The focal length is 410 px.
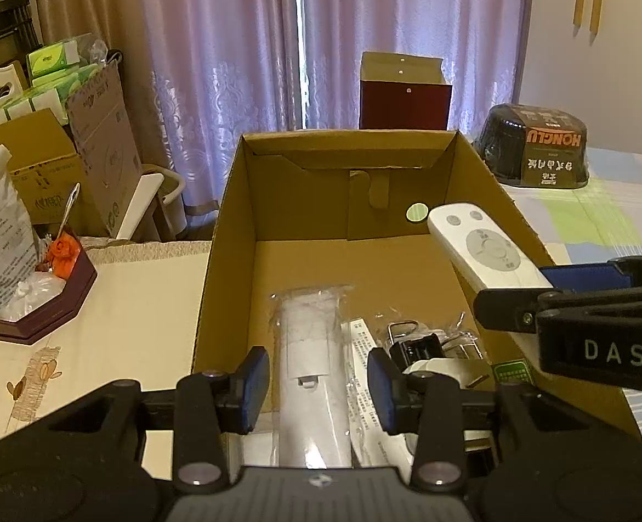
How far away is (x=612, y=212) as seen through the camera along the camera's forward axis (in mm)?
487

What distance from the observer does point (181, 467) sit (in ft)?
0.200

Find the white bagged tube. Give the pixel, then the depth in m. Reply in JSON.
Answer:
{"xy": [310, 345], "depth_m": 0.237}

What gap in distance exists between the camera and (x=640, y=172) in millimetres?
576

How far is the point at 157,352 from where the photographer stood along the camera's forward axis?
65.6 cm

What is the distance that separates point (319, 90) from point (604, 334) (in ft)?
4.867

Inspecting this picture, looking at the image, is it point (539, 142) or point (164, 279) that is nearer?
point (539, 142)

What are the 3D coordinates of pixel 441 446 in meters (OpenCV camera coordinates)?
(0.022, 0.035, 0.068)

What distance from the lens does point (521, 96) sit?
1.319 meters

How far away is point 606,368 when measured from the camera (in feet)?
0.287

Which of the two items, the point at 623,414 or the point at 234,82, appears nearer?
the point at 623,414

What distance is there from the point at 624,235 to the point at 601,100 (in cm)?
62.2

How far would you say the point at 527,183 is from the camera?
0.527 metres

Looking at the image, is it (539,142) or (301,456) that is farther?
(539,142)

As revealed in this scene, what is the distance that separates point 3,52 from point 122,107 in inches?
28.41

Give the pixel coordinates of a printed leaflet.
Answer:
(360, 381)

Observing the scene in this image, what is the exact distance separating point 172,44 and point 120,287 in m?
0.988

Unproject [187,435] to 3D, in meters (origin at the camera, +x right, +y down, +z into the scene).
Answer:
(-0.026, 0.034, 0.071)

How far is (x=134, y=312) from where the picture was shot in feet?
2.388
